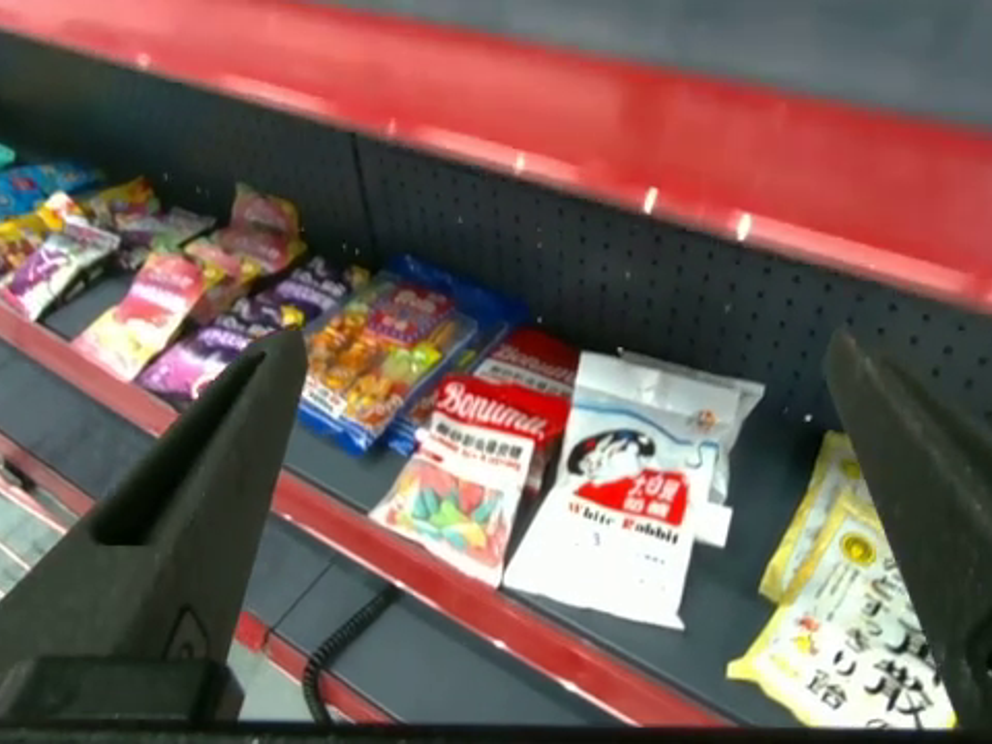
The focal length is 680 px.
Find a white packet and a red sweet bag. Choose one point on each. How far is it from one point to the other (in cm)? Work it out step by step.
White packet: pixel (602, 559), depth: about 53.7 cm
Red sweet bag: pixel (492, 435), depth: about 60.0 cm
Offset across the image: about 12.8 cm
Depth offset = 60.0 - 53.7 = 6.3 cm
Total distance = sqrt(offset across the image^2 + depth offset^2) = sqrt(12.8^2 + 6.3^2) = 14.3 cm
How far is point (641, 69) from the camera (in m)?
0.209
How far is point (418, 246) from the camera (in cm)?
78.9
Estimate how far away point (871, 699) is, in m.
0.459
